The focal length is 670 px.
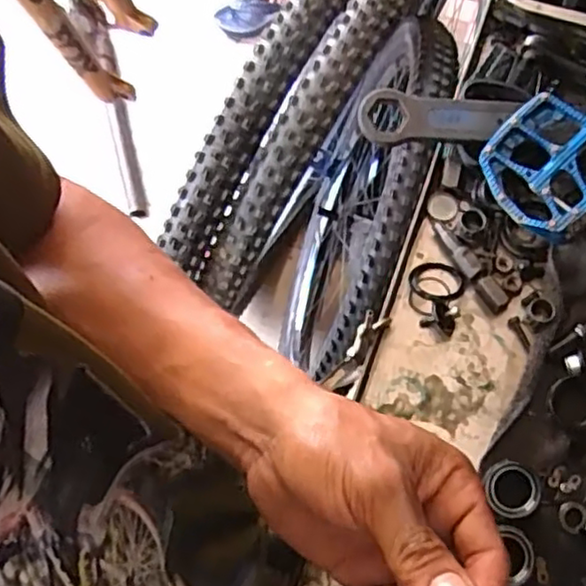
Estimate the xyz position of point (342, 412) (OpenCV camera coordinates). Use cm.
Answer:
(2.4, 5.5, 29.6)

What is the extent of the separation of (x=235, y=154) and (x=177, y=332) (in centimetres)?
56.2

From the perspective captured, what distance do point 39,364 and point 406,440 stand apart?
14.8 centimetres

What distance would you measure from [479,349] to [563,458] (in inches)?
4.49

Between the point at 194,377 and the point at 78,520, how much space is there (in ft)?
0.265

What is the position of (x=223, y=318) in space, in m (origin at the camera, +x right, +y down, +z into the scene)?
(-0.031, 0.015, 0.365)

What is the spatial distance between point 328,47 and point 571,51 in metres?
0.359

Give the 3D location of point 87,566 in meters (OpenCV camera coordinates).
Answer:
(-0.083, 0.118, 0.302)

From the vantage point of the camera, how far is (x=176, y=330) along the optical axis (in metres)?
0.365

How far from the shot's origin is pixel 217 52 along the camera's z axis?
7.320 ft

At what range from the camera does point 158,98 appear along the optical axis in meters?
2.330

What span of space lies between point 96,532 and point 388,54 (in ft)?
3.146

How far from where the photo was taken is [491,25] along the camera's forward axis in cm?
67.2

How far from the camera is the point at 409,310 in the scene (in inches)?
22.50

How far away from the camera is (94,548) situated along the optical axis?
313 mm

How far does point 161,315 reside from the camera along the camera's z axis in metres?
0.373

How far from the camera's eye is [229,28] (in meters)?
1.808

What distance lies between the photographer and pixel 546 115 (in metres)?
0.545
